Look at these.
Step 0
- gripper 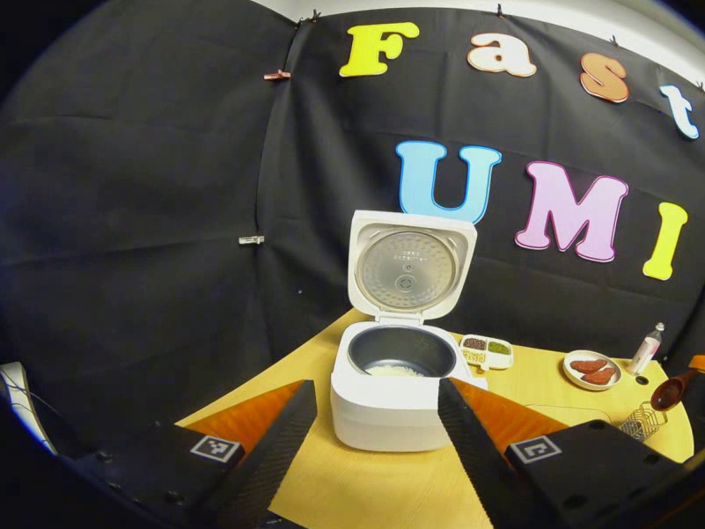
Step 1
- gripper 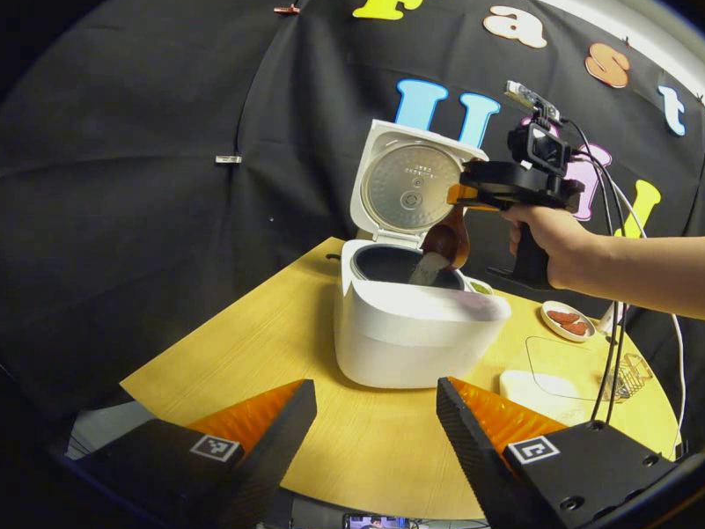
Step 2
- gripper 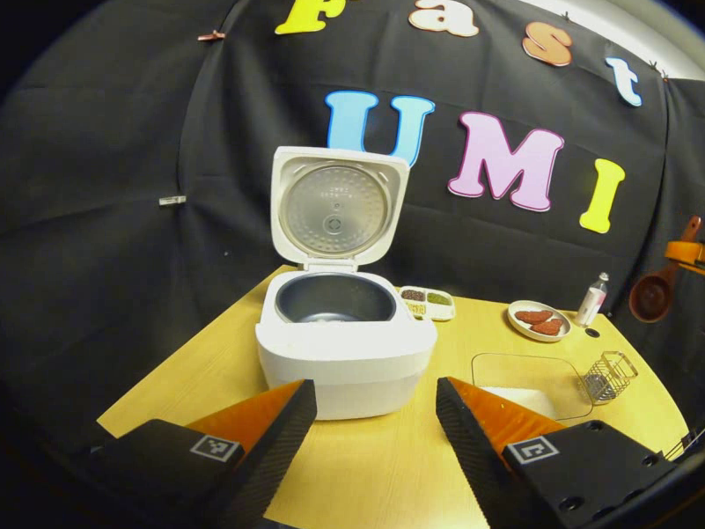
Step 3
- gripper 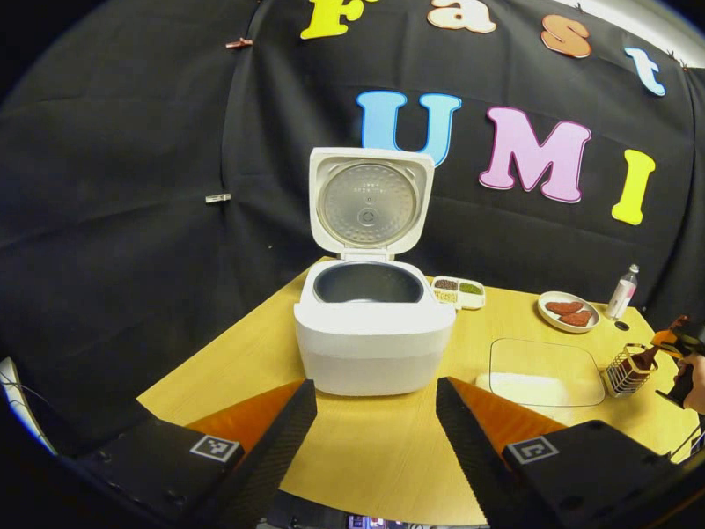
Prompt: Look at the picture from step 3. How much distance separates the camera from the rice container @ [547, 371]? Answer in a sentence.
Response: That's 436 mm.

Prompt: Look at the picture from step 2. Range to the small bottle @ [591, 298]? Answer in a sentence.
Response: The depth is 627 mm.

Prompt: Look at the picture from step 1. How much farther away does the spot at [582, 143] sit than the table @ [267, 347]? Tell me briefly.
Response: by 174 mm

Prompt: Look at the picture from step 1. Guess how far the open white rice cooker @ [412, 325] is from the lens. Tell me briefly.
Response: Depth: 309 mm.

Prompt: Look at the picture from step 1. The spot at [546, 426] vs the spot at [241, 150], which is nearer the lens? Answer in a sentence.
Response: Pretty sure it's the spot at [546, 426].

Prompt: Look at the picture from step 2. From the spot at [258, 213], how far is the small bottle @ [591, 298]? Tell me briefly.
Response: Roughly 1139 mm in a straight line.

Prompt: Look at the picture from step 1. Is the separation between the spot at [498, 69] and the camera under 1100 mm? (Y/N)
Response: Y.

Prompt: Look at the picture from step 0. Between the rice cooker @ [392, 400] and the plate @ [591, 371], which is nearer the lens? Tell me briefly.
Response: Looks like the rice cooker.

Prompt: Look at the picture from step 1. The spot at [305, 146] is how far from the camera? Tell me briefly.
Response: Depth: 863 mm.

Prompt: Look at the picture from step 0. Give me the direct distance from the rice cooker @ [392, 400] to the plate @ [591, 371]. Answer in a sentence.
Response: They're about 678 mm apart.

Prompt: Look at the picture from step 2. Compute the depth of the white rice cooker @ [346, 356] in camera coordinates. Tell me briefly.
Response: Depth: 290 mm.

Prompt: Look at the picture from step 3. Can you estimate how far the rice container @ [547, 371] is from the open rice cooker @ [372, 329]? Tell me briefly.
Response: Roughly 416 mm in a straight line.

